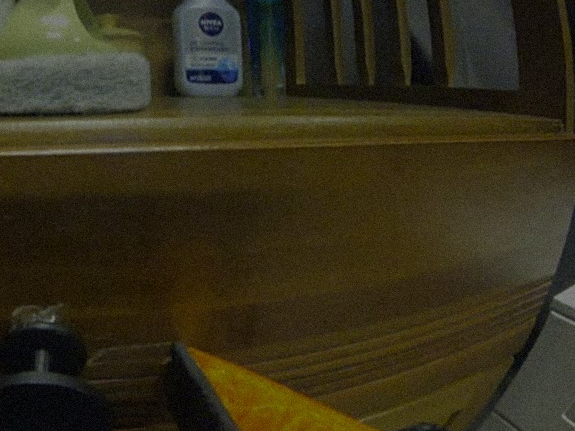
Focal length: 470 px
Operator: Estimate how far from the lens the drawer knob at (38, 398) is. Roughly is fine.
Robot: The drawer knob at (38, 398) is at a depth of 10 cm.
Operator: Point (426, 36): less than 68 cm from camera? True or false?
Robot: true
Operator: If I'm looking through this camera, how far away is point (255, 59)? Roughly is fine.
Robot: Point (255, 59) appears at a camera distance of 43 cm.
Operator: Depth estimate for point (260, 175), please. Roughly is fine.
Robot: Point (260, 175) lies at roughly 15 cm from the camera.
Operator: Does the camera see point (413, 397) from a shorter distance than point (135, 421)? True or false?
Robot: false
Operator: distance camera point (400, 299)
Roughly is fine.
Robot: Point (400, 299) sits 20 cm from the camera.
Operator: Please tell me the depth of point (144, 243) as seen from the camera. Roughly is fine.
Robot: The photo places point (144, 243) at a depth of 14 cm.
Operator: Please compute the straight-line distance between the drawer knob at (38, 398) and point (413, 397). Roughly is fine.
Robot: distance from the drawer knob at (38, 398) to point (413, 397) is roughly 18 cm
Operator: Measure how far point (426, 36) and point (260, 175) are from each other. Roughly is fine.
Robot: Measured in 3D, the distance from point (426, 36) to point (260, 175) is 27 cm.
